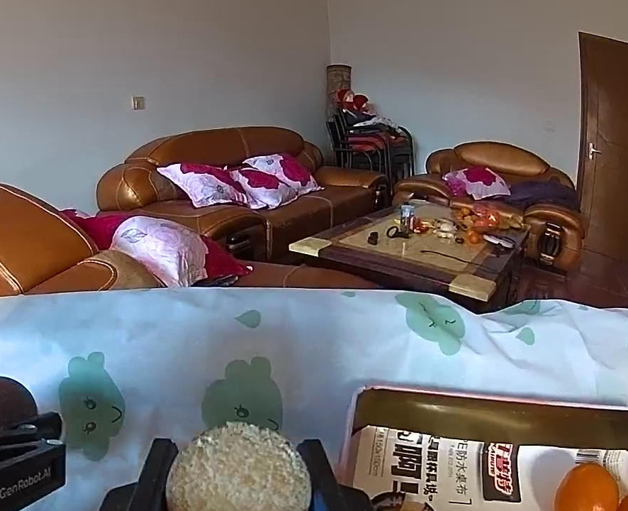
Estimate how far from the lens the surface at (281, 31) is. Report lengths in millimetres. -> Its depth is about 3711 mm.
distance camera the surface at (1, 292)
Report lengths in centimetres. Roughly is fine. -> Its depth is about 86 cm.
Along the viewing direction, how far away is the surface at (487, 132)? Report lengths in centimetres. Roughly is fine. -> The surface at (487, 132) sits about 390 cm away.
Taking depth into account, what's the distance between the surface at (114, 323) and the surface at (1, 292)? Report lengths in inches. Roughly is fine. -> Around 35 in.
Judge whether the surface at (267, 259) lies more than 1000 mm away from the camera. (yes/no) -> yes
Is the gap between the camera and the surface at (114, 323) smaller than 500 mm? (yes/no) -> yes
